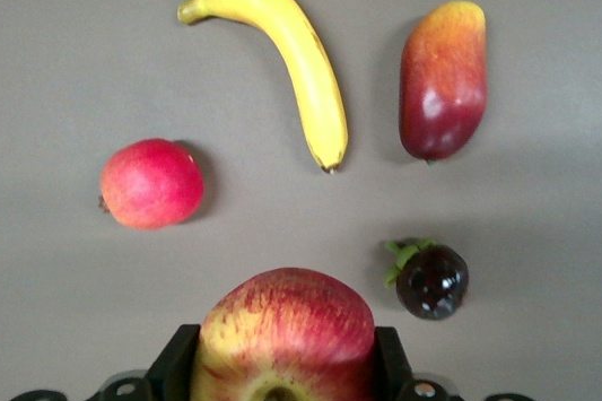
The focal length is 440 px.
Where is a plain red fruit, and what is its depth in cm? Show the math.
Location: (150, 179)
Endpoints: (101, 198), (199, 170)
Size in pixels = √((199 − 101)² + (198 − 170)²) = 102 px
True size ≈ 7.8 cm
Distance = focal length × true size ÷ size in pixels = 440 × 7.8 ÷ 102 = 33.6 cm
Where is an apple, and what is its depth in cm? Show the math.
Location: (281, 386)
Endpoints: (193, 364), (373, 364)
Size in pixels = 373 − 193 = 180 px
True size ≈ 5.8 cm
Distance = focal length × true size ÷ size in pixels = 440 × 5.8 ÷ 180 = 14.2 cm
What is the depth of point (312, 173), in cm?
38.7
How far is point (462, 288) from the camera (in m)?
0.338
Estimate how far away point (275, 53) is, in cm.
37.9
